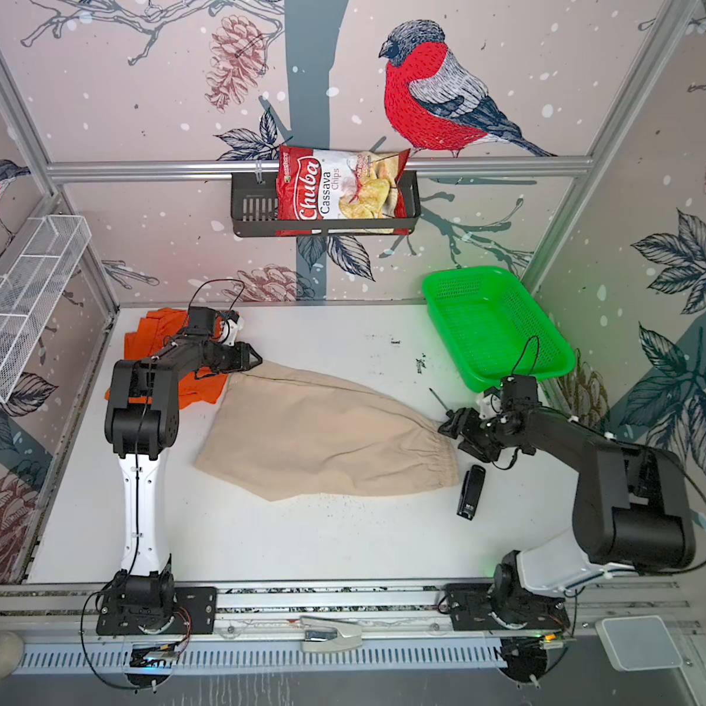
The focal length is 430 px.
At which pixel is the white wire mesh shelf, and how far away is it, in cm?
(54, 247), 92.0 cm
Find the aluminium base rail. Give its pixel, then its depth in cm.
(247, 616), 75.1 cm
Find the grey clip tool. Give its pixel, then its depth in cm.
(323, 633), 70.9 cm
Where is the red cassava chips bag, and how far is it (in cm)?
(311, 183), 88.9 cm
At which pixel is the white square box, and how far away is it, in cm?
(634, 643), 69.9 cm
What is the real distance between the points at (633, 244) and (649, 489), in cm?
55.8
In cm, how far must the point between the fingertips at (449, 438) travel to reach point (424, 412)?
7.9
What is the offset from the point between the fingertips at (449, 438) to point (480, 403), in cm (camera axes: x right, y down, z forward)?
5.4, -8.2, -3.7
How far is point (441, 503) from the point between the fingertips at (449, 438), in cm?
14.9
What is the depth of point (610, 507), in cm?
46.0
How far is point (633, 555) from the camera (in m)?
0.45
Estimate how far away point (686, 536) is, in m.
0.45
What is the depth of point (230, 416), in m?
0.99
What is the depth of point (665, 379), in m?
0.78
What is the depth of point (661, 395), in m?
0.79
